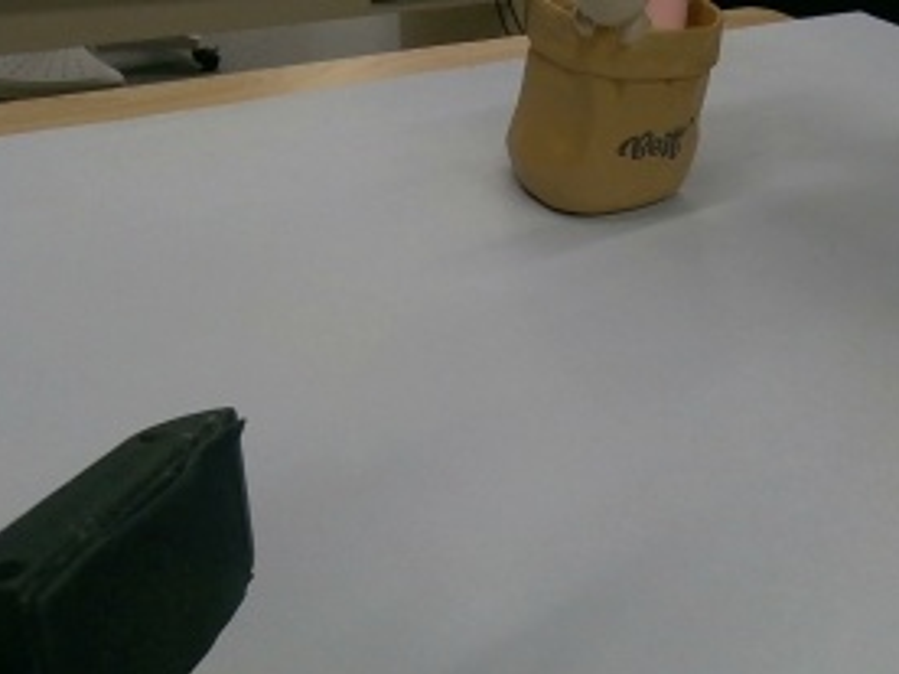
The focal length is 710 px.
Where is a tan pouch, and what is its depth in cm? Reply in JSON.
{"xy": [613, 112], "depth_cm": 27.9}
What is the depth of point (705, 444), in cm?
21.6
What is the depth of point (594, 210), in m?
0.30
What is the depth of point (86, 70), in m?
1.62
